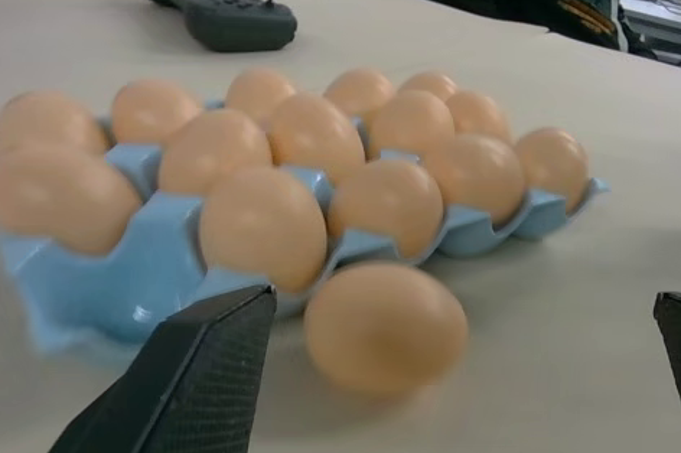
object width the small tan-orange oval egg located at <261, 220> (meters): 0.04
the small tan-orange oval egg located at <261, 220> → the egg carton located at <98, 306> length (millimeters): 56
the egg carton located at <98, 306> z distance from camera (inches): 7
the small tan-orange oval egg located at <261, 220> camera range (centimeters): 17
